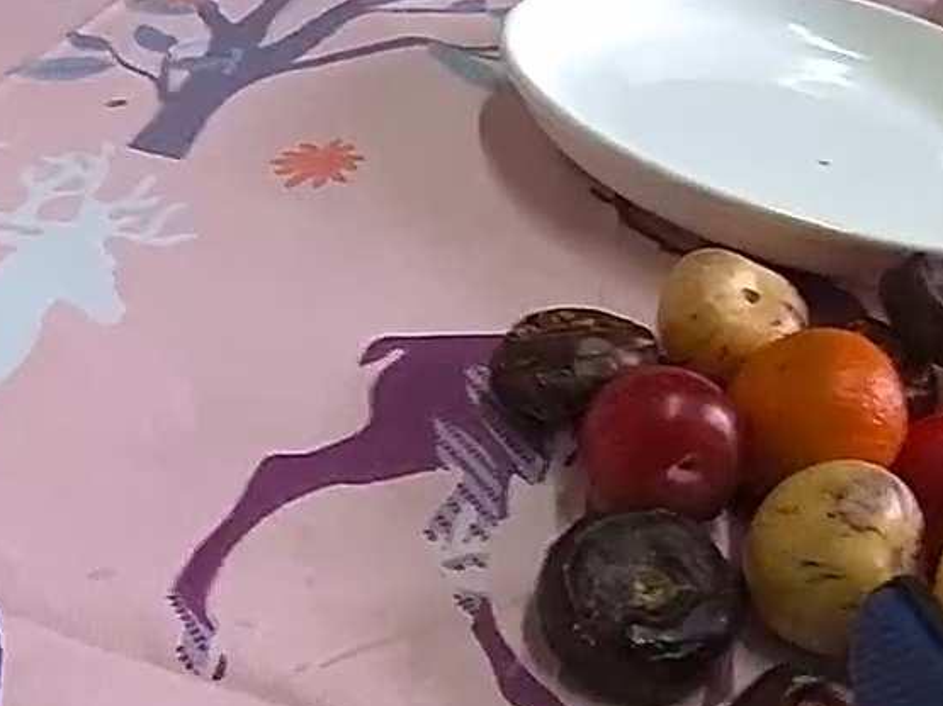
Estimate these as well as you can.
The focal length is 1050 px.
Query: The red tomato at (660,435) would fall on which page of a book spread, left or right, if the image is printed as-is?
Result: right
Query: For someone being photographed and looking back at this camera, is the red tomato at (660,435) on their left or right?
Result: left
